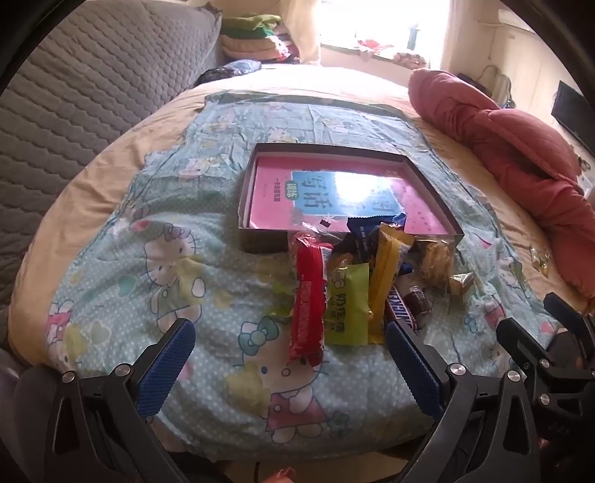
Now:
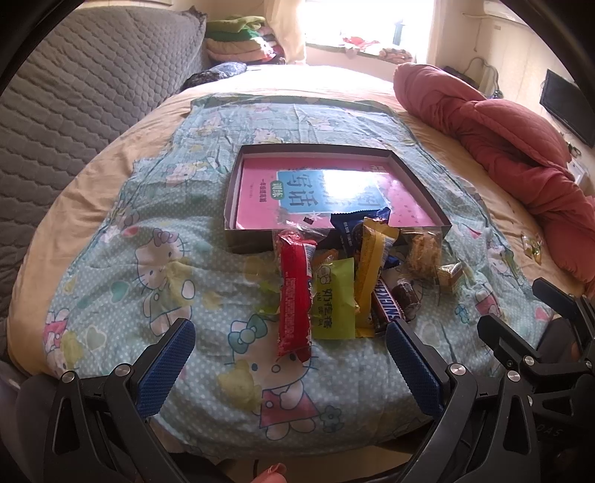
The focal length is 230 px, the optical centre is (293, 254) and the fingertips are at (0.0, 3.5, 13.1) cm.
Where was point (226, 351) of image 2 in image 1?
[235, 352]
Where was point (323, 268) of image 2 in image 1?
[338, 272]
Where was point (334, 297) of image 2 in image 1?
[347, 301]
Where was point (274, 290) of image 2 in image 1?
[286, 292]
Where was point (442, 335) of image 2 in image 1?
[451, 344]
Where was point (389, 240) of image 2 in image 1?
[405, 247]
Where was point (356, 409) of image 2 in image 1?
[364, 416]
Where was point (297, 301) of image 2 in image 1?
[312, 305]
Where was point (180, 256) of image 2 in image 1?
[191, 253]
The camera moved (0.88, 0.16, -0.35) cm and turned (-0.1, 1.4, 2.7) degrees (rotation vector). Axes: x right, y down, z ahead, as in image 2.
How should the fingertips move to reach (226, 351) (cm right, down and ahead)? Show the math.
In image 1: (235, 352)
Lens distortion: small
Corrected for the turn = (235, 352) rotated by (0.1, -1.4, -2.7) degrees = (234, 355)
Shift in x = 234 − 226 = 8 px, too small to triangulate
Depth ≈ 18.2 cm
Right of the camera ≈ -5.8 cm
Down from the camera ≈ 8.4 cm
Offset = (right, down, depth) − fingertips = (-5.8, 8.4, 18.2) − (0.0, 3.5, 13.1) = (-5.8, 4.9, 5.1) cm
If I closed now, would that point be between the fingertips? no
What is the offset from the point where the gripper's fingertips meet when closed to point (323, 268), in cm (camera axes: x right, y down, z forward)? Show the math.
In image 1: (338, 272)
Lens distortion: small
Corrected for the turn = (338, 272) rotated by (0.1, -1.4, -2.7) degrees = (333, 270)
Shift in x = 333 − 323 = 10 px
Pixels from centre = 333 − 293 = 40 px
Depth = (focal length × move right − pixels from centre × move ahead) / shift = (230 × 0.88 − 40 × (-0.35)) / 10 = (202.4 − (-14)) / 10 = 216.4 / 10 = 21.6 cm
Right of the camera = (x − centre x) × depth / focal length = (323 − 293) × 21.6 / 230 = 2.8 cm
Down from the camera = (y − centre y) × depth / focal length = (268 − 254) × 21.6 / 230 = 1.3 cm
Offset = (right, down, depth) − fingertips = (2.8, 1.3, 21.6) − (0.0, 3.5, 13.1) = (2.8, -2.2, 8.5) cm
If I closed now, would that point be between the fingertips? no
